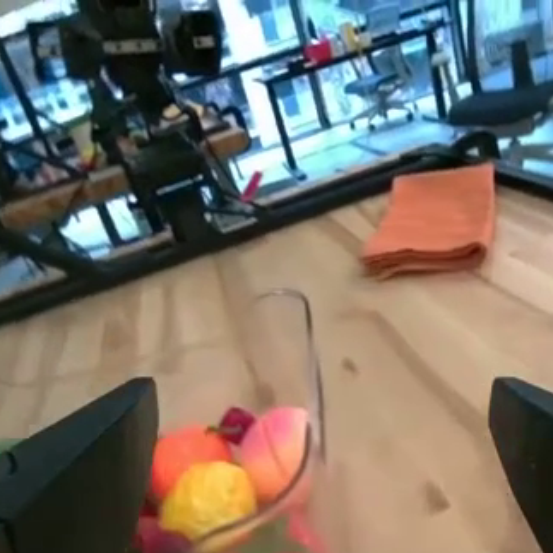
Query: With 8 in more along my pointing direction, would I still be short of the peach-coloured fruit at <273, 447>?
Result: No.
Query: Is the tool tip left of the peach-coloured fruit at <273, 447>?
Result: No.
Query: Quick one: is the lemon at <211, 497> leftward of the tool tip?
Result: Yes.
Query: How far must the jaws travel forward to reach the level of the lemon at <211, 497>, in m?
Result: The lemon at <211, 497>: 0.123 m.
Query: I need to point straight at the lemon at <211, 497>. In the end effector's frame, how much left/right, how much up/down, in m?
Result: The in-plane displacement from the gripper axis to the lemon at <211, 497> amounts to 0.047 m to the left and 0.125 m down.
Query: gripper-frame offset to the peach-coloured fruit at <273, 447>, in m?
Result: Move 0.018 m to the left, 0.117 m down and 0.152 m forward.
